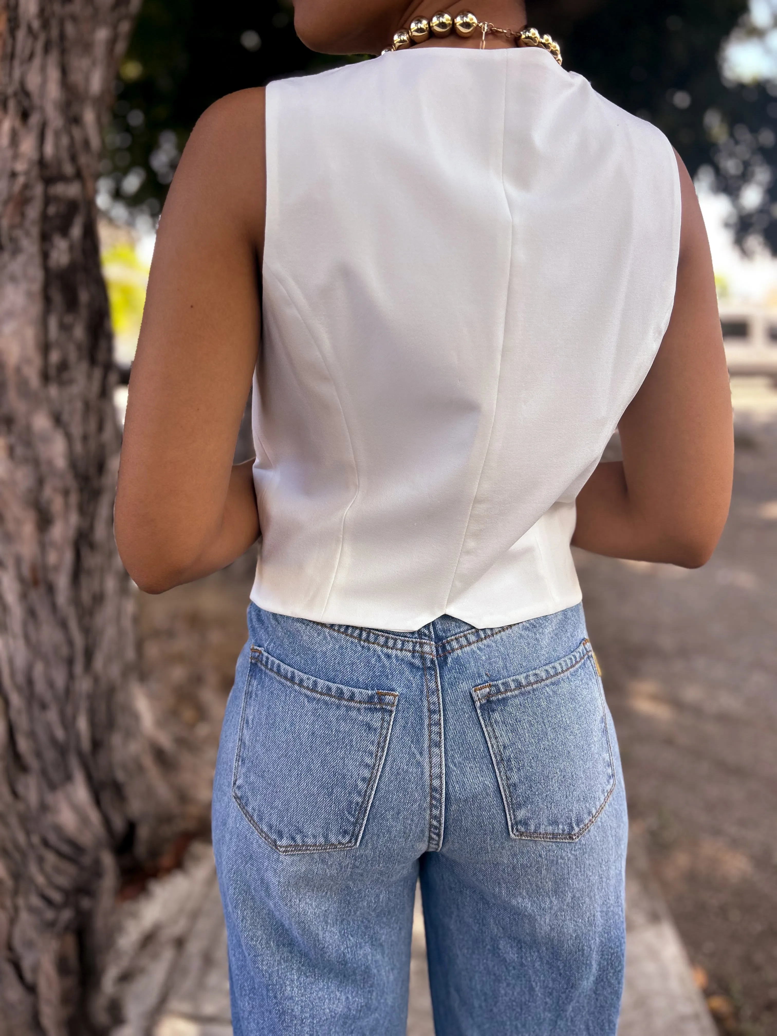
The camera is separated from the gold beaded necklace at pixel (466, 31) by 1.13 m.
